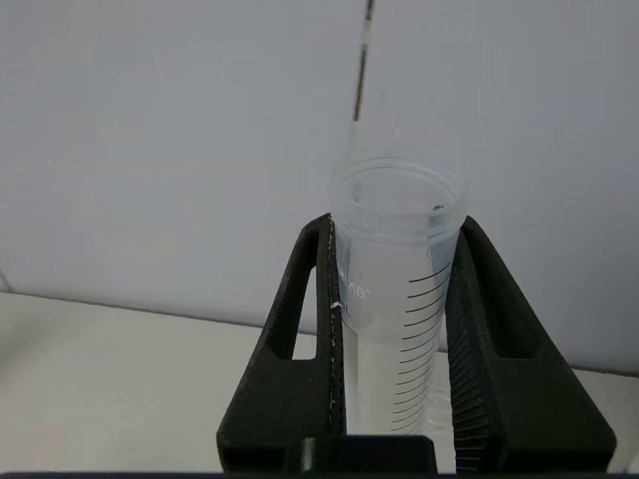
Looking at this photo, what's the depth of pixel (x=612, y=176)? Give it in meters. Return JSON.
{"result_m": 0.360}
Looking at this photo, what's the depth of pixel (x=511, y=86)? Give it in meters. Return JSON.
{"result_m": 0.325}
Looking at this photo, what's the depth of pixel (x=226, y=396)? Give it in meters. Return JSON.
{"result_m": 0.462}
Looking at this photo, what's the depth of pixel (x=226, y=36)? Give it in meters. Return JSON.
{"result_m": 0.334}
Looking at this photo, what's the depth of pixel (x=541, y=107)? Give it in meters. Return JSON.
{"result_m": 0.332}
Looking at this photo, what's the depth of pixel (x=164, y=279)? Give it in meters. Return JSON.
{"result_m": 0.516}
